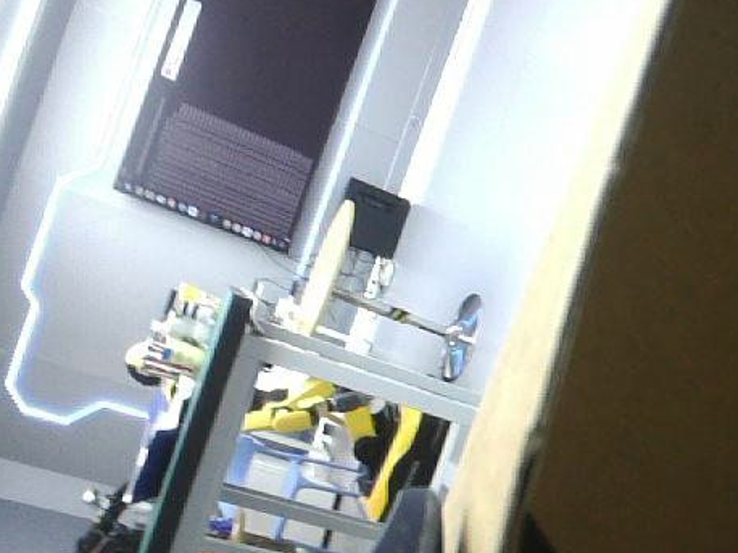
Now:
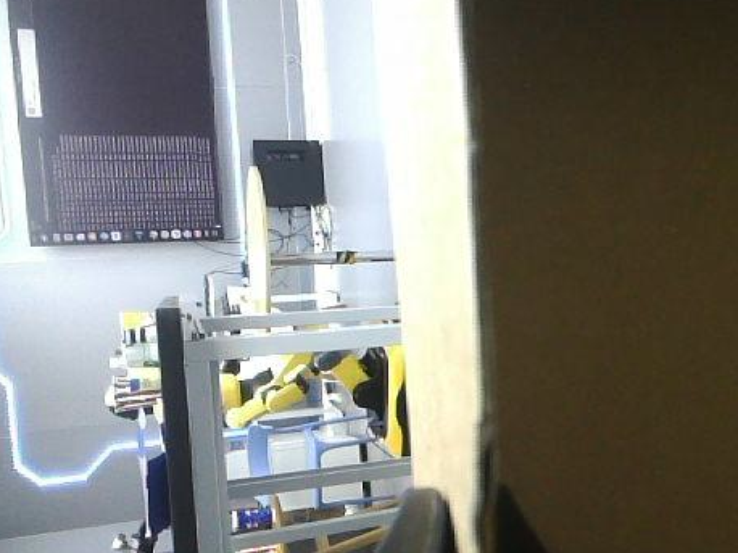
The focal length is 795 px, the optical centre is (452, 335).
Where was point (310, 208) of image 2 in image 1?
[376, 257]
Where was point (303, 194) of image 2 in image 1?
[377, 242]
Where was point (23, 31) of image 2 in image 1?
[192, 1]
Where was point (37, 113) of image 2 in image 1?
[172, 76]
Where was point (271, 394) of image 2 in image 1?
[281, 413]
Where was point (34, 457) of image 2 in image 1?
[28, 382]
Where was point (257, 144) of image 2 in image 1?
[353, 182]
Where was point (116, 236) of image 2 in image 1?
[193, 211]
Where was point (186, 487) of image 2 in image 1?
[190, 469]
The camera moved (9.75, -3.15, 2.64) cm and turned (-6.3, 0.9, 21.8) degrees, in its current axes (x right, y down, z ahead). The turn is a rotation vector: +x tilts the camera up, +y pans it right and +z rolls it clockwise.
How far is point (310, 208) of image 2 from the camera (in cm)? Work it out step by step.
In image 1: (376, 257)
Lens distortion: small
Corrected for the turn = (376, 257) rotated by (6.3, -0.9, -21.8) degrees = (322, 206)
Shift in x = 322 − 310 = 12 px
Pixels from centre = 322 − 452 = -130 px
Depth = (focal length × move right − pixels from centre × move ahead) ÷ shift = (795 × 9.75 − (-130) × 2.64) ÷ 12 = (7751.25 − (-343.2)) ÷ 12 = 8094.45 ÷ 12 = 674.5 cm
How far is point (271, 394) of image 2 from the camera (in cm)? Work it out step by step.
In image 1: (281, 413)
Lens distortion: small
Corrected for the turn = (281, 413) rotated by (6.3, -0.9, -21.8) degrees = (294, 387)
Shift in x = 294 − 271 = 23 px
Pixels from centre = 294 − 452 = -158 px
Depth = (focal length × move right − pixels from centre × move ahead) ÷ shift = (795 × 9.75 − (-158) × 2.64) ÷ 23 = (7751.25 − (-417.12)) ÷ 23 = 8168.37 ÷ 23 = 355.1 cm
